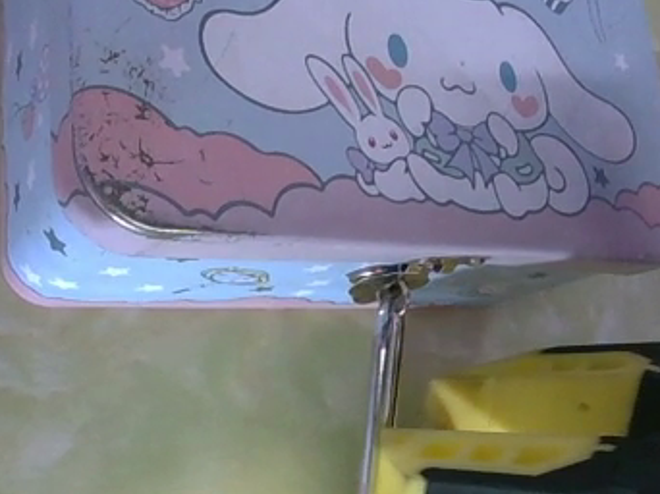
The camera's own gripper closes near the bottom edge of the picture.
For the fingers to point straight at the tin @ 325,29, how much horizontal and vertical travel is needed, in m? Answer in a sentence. To aim the arm at the tin @ 325,29, jog it 0.001 metres to the right and 0.034 metres up.
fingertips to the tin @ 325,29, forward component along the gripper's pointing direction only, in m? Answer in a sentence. In the pointing direction, the distance still to close between the jaws and the tin @ 325,29 is 0.091 metres.
